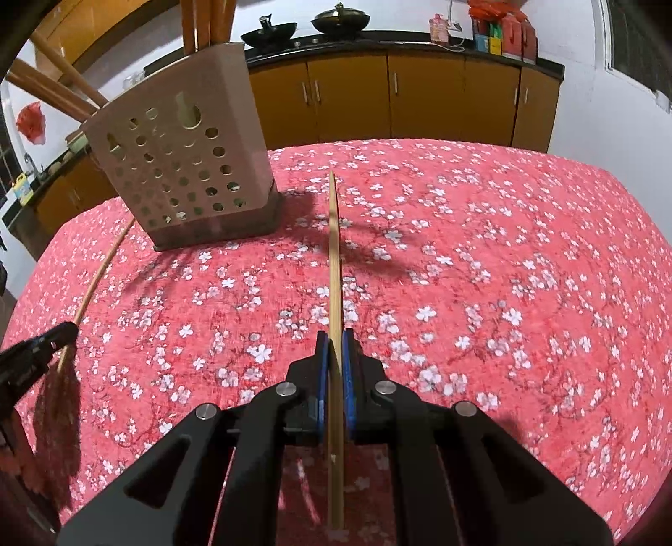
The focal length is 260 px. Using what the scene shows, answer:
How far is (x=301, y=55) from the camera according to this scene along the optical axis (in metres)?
0.851

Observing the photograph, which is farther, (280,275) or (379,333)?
(280,275)

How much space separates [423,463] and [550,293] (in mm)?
151

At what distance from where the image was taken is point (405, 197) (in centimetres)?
20.5

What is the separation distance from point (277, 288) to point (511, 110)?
1628 millimetres

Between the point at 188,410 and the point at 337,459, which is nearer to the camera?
the point at 337,459

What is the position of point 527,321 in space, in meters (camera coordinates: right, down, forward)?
(0.112, 0.028, 0.119)

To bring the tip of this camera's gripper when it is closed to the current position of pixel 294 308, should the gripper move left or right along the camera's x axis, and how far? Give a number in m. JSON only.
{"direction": "left", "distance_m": 0.024}

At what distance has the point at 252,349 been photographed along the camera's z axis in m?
0.131

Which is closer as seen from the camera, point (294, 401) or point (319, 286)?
point (294, 401)

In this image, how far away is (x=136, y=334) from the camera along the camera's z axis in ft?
0.467

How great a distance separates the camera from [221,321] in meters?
0.144

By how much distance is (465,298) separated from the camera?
13.6 centimetres

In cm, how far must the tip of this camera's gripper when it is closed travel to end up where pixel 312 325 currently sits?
1.8

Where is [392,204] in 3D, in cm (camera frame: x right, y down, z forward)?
(4.6, -5.5, 20.0)

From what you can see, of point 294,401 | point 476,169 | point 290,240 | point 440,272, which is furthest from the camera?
point 476,169

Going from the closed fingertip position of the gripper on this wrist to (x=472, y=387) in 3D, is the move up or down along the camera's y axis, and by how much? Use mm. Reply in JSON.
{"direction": "down", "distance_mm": 18}

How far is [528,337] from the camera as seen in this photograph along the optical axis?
0.113 metres

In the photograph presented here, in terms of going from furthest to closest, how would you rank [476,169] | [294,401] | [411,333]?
1. [476,169]
2. [411,333]
3. [294,401]

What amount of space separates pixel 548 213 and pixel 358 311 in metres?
0.210

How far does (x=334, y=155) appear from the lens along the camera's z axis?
0.268m

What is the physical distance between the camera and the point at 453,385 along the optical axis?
0.106 meters

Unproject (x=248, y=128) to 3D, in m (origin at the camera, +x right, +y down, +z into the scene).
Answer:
(-0.057, -0.095, 0.145)

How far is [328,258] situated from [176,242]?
13.8cm

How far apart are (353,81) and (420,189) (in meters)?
1.109

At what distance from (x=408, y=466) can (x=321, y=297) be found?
0.112 m

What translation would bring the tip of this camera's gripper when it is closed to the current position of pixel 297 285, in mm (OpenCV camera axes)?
(-24, -29, 27)
